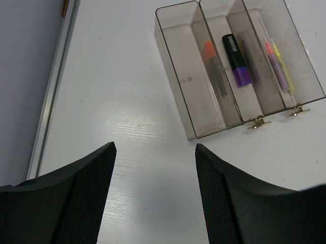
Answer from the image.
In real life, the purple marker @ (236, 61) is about 105mm long.
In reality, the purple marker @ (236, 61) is 25mm wide.
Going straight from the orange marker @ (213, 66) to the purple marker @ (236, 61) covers 60mm.
